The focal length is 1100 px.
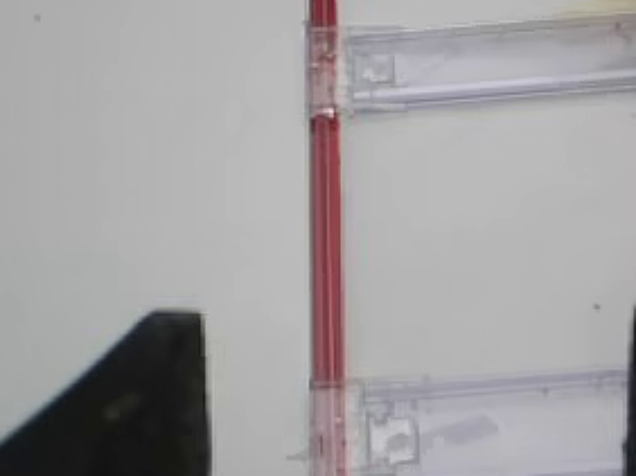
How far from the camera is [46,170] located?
0.406 meters

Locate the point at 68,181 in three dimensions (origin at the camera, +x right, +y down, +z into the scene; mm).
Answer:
(-88, -21, 402)

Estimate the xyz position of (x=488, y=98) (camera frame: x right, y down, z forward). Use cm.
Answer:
(6.2, -5.1, 39.6)

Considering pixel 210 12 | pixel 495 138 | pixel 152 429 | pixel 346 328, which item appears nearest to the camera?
pixel 152 429

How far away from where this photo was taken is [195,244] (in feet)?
1.257

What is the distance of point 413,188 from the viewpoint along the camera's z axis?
0.383 m

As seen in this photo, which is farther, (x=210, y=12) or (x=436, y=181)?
(x=210, y=12)

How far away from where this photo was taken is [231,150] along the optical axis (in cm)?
40.0

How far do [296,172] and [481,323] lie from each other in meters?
0.086

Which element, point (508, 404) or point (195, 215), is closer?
point (508, 404)

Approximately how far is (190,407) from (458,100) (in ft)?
0.974

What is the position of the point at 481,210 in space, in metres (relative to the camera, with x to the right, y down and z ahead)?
(0.056, -0.009, 0.375)

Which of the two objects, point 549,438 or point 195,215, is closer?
point 549,438

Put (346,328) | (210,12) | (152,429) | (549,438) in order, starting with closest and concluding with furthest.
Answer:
(152,429)
(549,438)
(346,328)
(210,12)

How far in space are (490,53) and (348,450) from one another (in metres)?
0.157

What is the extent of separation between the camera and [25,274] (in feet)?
1.267

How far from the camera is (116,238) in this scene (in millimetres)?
388

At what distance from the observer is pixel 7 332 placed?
1.236 feet

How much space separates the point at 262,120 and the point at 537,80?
0.335 ft

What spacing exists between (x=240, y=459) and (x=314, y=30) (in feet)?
0.541

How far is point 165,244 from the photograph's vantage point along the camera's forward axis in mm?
385

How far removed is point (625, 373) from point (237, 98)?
0.171m

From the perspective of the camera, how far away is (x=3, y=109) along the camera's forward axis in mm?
421
